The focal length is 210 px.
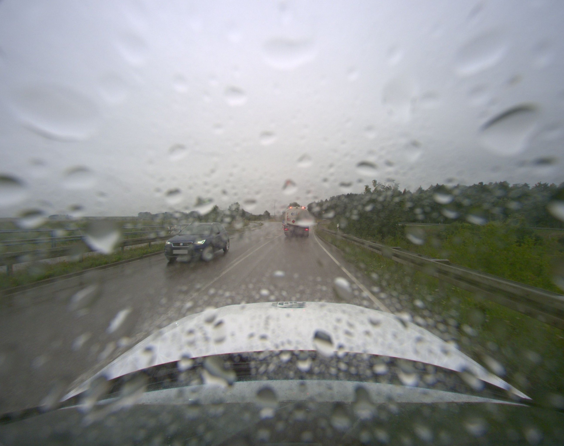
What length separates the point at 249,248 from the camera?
478 inches

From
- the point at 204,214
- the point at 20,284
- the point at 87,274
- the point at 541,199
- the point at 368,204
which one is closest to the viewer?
the point at 20,284

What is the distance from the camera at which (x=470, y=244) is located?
21.2 feet

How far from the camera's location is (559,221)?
6953cm

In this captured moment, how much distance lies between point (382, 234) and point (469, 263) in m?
10.9

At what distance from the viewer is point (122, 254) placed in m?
9.50

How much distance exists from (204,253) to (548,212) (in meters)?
109

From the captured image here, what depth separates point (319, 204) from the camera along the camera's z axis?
2041 centimetres

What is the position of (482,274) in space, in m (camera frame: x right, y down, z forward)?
(5.75, 1.52, 6.16)

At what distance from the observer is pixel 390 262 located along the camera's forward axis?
23.1 ft

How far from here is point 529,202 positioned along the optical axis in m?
74.3

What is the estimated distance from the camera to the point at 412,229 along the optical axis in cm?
6596

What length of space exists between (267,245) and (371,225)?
9.83m

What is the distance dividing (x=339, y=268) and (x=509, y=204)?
10134 cm

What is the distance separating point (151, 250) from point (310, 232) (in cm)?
1346

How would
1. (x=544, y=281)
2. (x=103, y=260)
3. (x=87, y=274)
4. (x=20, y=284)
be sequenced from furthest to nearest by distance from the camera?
1. (x=103, y=260)
2. (x=87, y=274)
3. (x=20, y=284)
4. (x=544, y=281)

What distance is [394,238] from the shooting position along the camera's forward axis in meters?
15.2

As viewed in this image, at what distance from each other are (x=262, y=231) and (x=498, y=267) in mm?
16991

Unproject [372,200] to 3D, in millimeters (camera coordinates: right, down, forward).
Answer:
(6959, -1725, 17004)

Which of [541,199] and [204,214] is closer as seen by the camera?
[204,214]

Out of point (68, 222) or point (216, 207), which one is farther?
point (216, 207)

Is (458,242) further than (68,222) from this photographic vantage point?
No

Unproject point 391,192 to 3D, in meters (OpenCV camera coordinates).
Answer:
(8.66, -2.34, 17.32)
